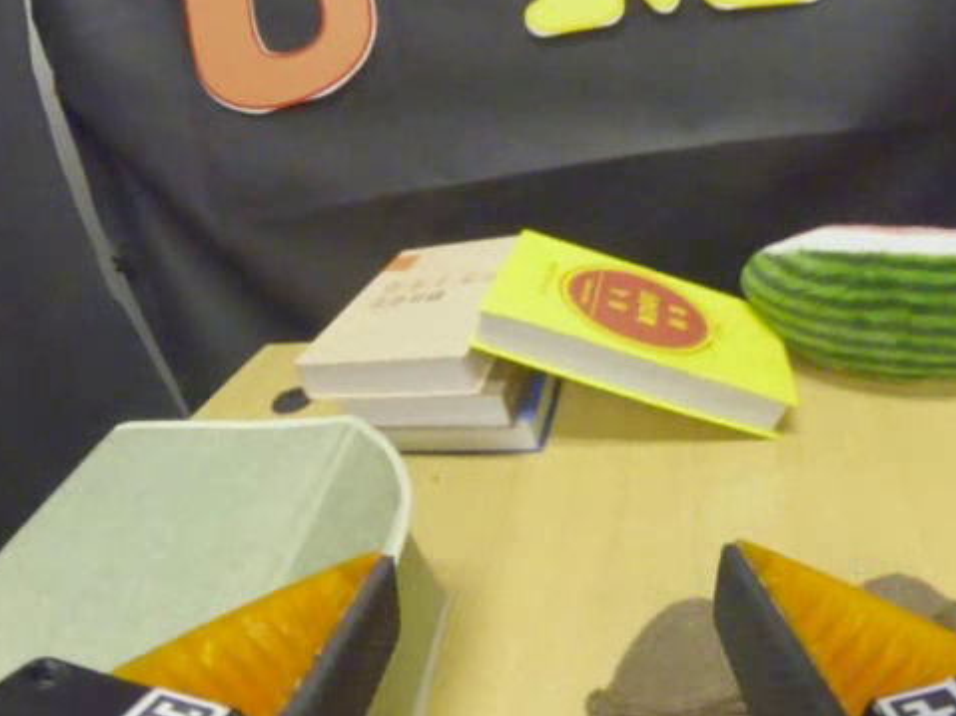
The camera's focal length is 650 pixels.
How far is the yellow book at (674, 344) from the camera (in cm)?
56.3
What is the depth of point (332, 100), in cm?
78.8
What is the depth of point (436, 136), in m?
0.793
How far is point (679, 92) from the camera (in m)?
0.732
